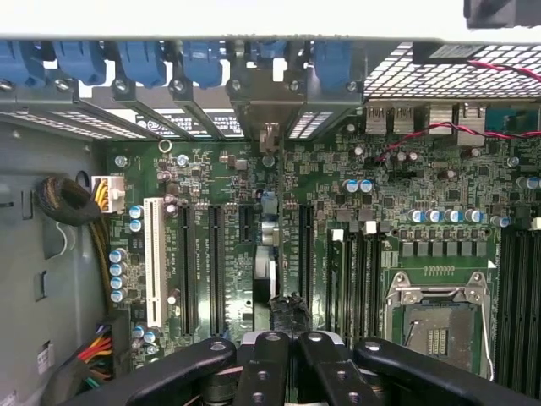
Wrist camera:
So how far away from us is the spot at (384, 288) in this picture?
The camera is 23.4 centimeters from the spot at (384, 288).
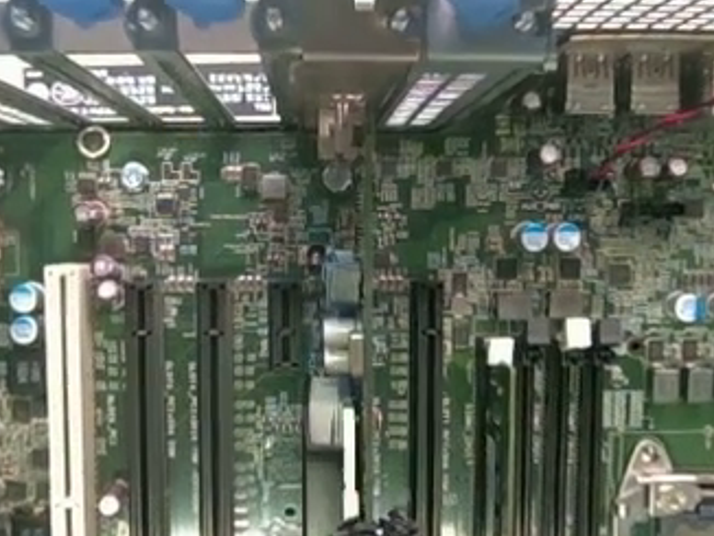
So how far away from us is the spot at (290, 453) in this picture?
The camera is 25.4 centimeters from the spot at (290, 453).
